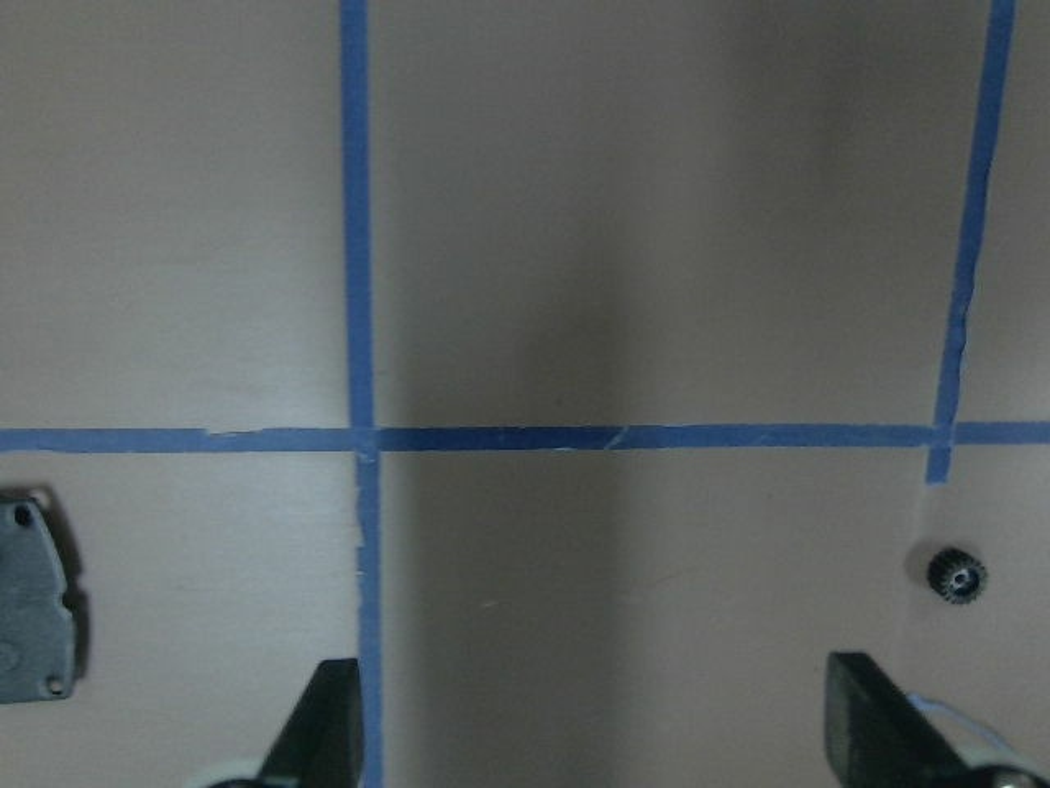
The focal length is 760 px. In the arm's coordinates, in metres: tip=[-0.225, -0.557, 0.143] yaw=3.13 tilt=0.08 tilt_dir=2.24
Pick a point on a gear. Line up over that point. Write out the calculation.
Gear: pixel (957, 575)
Going straight down, the gripper lands at: (542, 468)
Error right in the image ≈ 0.181 m
Error up in the image ≈ -0.055 m
Image right, in the arm's axes = (cos(yaw), sin(yaw)) = (cos(3.13), sin(3.13)) = (-1.000, 0.012)
Image up, in the arm's axes = (-sin(yaw), cos(yaw)) = (-0.012, -1.000)
Move = error right × image right + error up × image up = 0.181 × (-1.000, 0.012) + (-0.055) × (-0.012, -1.000) = (-0.180, 0.057) m
Target = tip + move = (-0.225, -0.557) + (-0.180, 0.057) = (-0.405, -0.500) m
Distance to move = √((-0.180)² + 0.057²) = 0.189 m
Already lined up (within 0.02 m)? 0.189 ≥ 0.02, so no
